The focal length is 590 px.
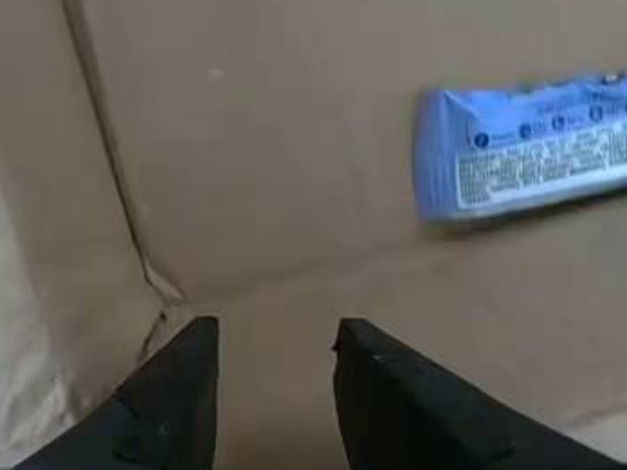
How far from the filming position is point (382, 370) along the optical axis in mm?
84

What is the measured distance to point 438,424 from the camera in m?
0.068

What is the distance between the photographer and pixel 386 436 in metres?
0.082

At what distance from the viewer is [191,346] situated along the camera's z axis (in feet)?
0.289

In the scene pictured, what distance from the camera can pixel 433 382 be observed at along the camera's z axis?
0.079 metres

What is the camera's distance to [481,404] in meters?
0.074

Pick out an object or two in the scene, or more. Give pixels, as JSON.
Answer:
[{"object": "blue wrapper", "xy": [615, 130]}]
